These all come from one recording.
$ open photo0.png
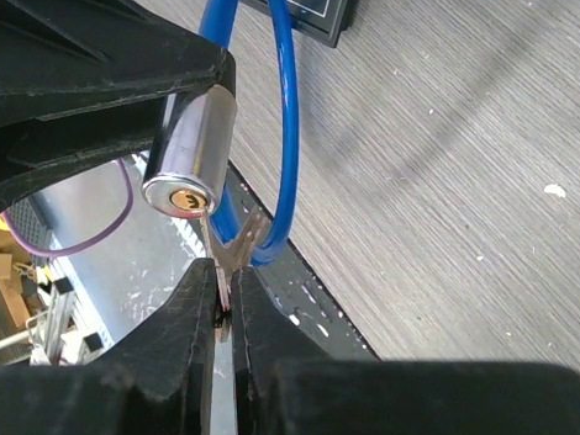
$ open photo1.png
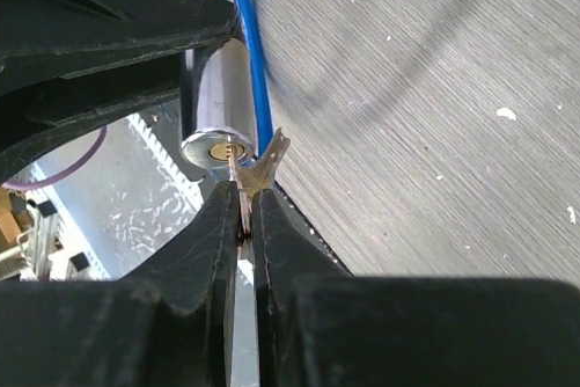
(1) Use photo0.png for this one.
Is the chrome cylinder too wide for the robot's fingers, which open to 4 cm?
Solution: no
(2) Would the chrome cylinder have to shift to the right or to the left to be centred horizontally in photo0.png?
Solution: right
